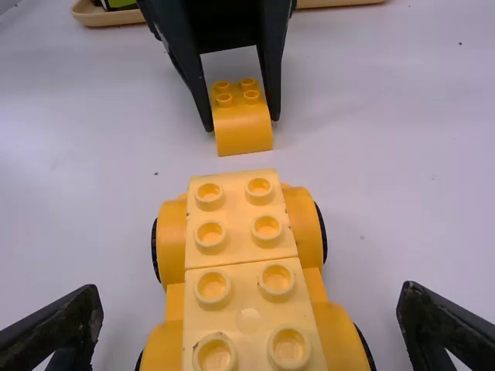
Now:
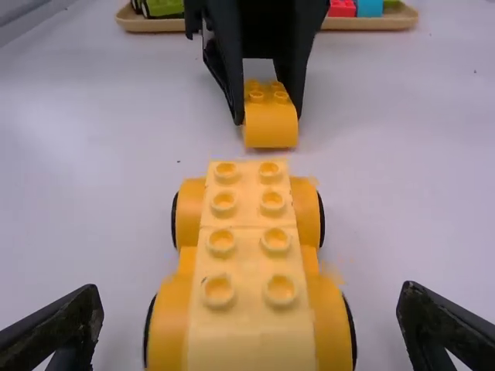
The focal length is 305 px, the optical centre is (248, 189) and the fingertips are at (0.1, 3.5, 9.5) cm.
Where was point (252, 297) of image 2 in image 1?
[257, 360]
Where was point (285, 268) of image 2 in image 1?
[291, 316]
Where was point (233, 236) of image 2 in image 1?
[225, 278]
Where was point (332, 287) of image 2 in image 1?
[344, 318]
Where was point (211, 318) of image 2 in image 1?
out of view
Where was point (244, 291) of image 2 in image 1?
[246, 353]
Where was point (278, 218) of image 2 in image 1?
[276, 247]
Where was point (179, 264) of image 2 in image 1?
[166, 309]
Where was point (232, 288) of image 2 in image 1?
[231, 353]
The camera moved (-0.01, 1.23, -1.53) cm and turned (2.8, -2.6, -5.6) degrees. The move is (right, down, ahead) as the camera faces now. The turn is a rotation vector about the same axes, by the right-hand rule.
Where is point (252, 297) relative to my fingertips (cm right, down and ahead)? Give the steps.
Match in image 1: (257, 360)
Lens distortion: small
With the camera's turn undone = (257, 360) rotated by (-2.8, 2.6, 5.6) degrees = (253, 381)
Shift in y = 381 - 297 = 84 px
Pixels from centre = 381 - 189 = 192 px
Depth = (focal length * move down - pixels from centre * move ahead) / shift = (305 * 1.23 - 192 * (-1.53)) / 84 = (375.15 - (-293.76)) / 84 = 668.91 / 84 = 8.0 cm
Right of the camera = (x - centre x) * depth / focal length = (252 - 248) * 8.0 / 305 = 0.1 cm
Down from the camera = (y - centre y) * depth / focal length = (297 - 189) * 8.0 / 305 = 2.8 cm
From the fingertips = (right, down, depth) - fingertips = (0.1, 2.8, 8.0) - (0.1, 3.5, 9.5) = (0.0, -0.7, -1.5) cm
Would closing now pinch that exact spot? maybe
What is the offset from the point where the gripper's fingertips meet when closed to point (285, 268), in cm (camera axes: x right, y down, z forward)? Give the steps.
Match in image 1: (291, 316)
Lens distortion: small
With the camera's turn undone = (291, 316) rotated by (-2.8, 2.6, 5.6) degrees = (293, 339)
Shift in y = 339 - 268 = 71 px
Pixels from centre = 339 - 189 = 150 px
Depth = (focal length * move down - pixels from centre * move ahead) / shift = (305 * 1.23 - 150 * (-1.53)) / 71 = (375.15 - (-229.5)) / 71 = 604.65 / 71 = 8.5 cm
Right of the camera = (x - centre x) * depth / focal length = (285 - 248) * 8.5 / 305 = 1.0 cm
Down from the camera = (y - centre y) * depth / focal length = (268 - 189) * 8.5 / 305 = 2.2 cm
From the fingertips = (right, down, depth) - fingertips = (1.0, 2.2, 8.5) - (0.1, 3.5, 9.5) = (0.9, -1.3, -1.0) cm
Would closing now pinch that exact spot? maybe
